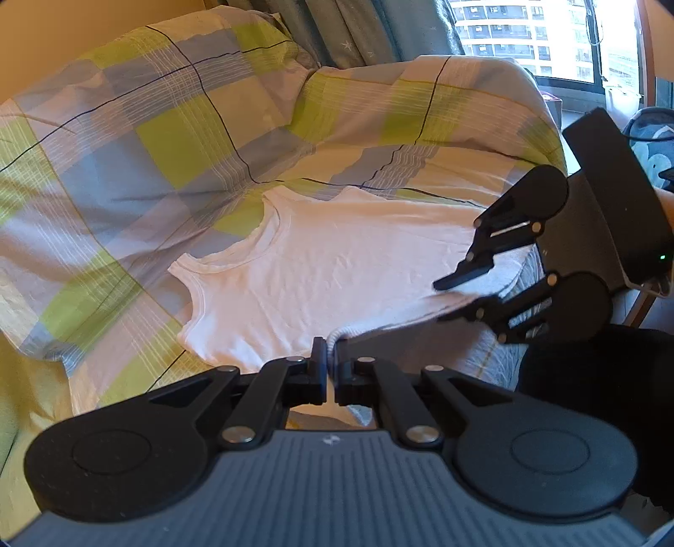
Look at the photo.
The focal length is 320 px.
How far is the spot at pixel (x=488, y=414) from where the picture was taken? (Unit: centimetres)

6.2 cm.

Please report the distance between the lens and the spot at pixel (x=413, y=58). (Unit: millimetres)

602 mm, roughly.

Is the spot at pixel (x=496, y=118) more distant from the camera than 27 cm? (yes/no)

Yes.

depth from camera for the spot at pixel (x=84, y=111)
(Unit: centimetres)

34.3 cm, roughly.

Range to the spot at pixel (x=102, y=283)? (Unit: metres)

Around 0.409 m.

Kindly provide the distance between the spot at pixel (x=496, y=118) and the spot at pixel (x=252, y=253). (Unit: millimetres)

They're about 477 mm apart.

